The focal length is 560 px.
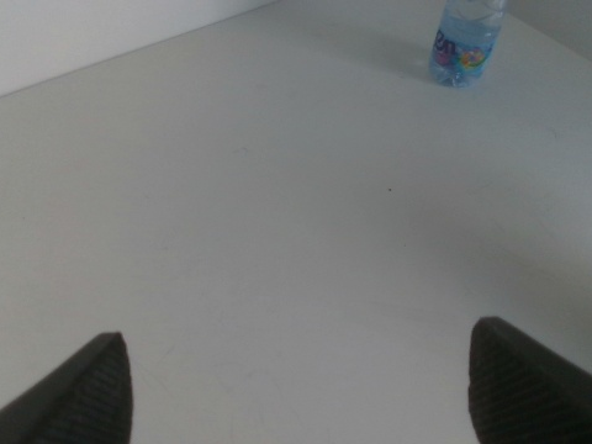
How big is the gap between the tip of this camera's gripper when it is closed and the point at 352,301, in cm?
35.9

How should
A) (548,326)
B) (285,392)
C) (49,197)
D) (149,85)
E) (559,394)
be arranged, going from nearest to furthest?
(559,394) < (285,392) < (548,326) < (49,197) < (149,85)

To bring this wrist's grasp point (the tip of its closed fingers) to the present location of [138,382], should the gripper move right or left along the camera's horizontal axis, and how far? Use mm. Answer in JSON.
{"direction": "left", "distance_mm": 119}

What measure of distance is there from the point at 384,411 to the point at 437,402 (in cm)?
4.1

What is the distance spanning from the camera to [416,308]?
0.473 metres

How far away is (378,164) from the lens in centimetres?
58.2

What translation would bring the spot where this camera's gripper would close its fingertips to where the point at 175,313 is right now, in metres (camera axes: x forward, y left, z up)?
(0.336, 0.100, -0.044)

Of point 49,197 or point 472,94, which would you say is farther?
point 472,94

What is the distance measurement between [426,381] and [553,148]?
0.323 meters

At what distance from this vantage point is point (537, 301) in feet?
1.589

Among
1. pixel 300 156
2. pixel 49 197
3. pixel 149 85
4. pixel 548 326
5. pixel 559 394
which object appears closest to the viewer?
pixel 559 394

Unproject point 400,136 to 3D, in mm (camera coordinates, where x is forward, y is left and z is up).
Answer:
(612, -114, 94)

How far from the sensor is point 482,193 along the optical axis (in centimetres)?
56.3

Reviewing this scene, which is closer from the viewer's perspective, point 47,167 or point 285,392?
point 285,392

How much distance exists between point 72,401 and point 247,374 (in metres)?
0.348

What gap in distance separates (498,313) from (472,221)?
0.101 metres

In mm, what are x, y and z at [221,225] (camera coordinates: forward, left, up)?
(519, 70, -3)

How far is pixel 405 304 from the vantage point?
1.558ft

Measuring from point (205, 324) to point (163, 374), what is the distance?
0.167 feet

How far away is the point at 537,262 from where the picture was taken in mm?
511

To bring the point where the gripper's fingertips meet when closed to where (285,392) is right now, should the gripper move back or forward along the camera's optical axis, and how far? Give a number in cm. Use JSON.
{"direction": "forward", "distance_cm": 29.8}

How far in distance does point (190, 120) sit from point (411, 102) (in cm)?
25.3

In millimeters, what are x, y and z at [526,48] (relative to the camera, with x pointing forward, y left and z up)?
(732, -298, 225)

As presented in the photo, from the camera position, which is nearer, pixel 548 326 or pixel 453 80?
pixel 548 326

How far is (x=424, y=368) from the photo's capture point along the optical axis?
43.8 cm

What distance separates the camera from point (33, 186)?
536 mm

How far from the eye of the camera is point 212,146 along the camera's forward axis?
58.9cm
